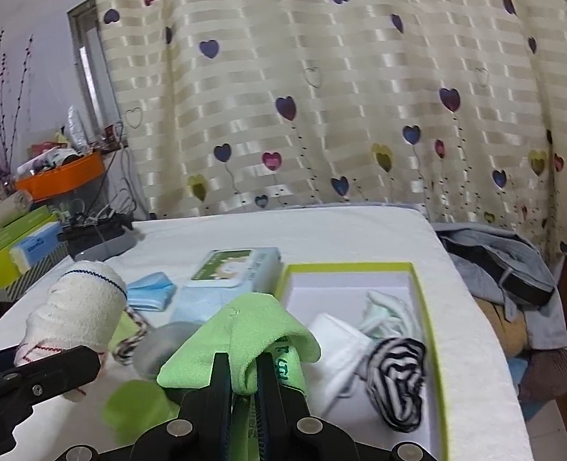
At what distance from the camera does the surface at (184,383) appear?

0.126 metres or so.

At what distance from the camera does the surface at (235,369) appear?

0.108 metres or so.

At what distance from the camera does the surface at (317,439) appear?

0.067 metres or so.

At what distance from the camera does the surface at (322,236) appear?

0.527 metres or so.

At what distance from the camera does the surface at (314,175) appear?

0.837 metres or so.

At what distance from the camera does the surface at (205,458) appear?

0.061 metres or so.

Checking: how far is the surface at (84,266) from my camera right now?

Depth: 0.152 metres.

